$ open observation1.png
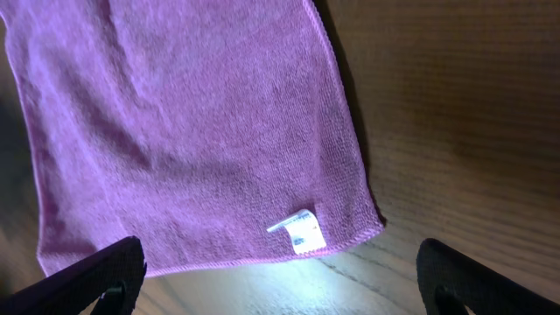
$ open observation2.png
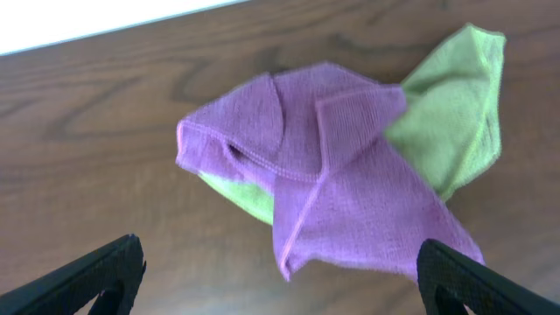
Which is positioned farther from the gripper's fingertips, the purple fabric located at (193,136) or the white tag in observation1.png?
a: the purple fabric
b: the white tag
a
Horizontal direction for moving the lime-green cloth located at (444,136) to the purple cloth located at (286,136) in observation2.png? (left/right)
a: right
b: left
b
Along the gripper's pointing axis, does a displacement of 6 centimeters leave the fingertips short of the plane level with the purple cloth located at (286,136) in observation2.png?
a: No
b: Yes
b
